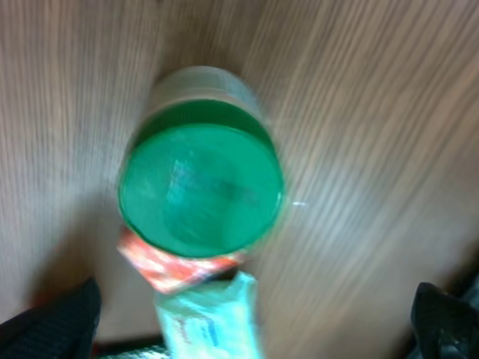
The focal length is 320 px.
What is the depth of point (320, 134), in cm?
21.3
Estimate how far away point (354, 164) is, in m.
0.23
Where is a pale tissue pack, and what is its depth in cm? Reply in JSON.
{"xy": [205, 314], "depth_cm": 25.4}
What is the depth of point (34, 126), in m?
0.18
